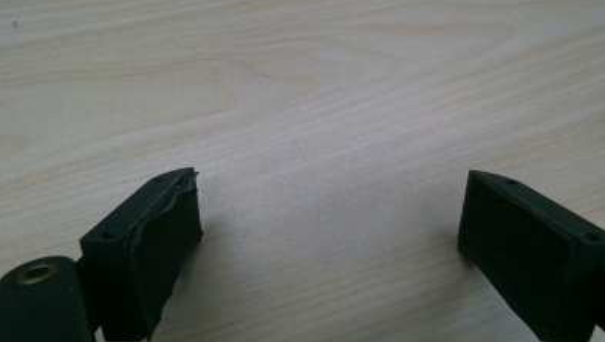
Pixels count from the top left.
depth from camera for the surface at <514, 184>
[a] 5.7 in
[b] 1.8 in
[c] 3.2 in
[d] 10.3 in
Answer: [c]
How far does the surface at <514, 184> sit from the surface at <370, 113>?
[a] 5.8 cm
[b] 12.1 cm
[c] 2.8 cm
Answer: [a]
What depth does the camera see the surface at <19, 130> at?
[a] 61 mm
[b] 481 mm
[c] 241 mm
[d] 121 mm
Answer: [d]
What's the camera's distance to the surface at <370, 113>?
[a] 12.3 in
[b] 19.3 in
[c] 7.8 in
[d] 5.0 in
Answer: [d]
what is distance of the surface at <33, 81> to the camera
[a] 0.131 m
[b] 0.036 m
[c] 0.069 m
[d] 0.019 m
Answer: [a]
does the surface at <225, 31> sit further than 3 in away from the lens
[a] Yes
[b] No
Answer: [a]
